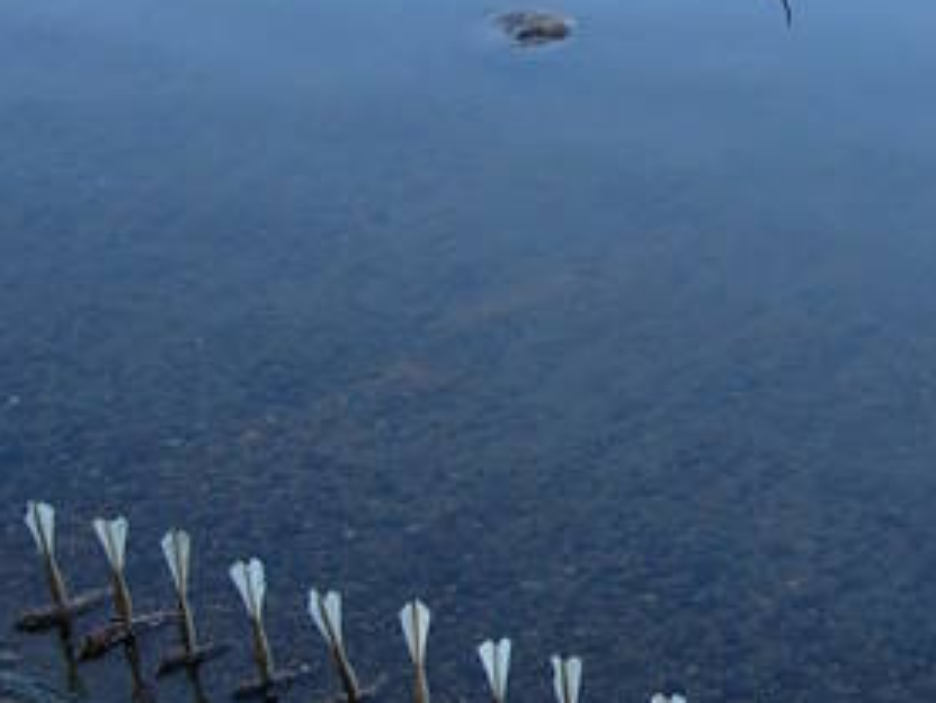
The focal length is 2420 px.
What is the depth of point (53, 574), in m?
2.404
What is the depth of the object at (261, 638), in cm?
231.8
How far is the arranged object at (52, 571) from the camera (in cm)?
242.5
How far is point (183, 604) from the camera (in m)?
2.326
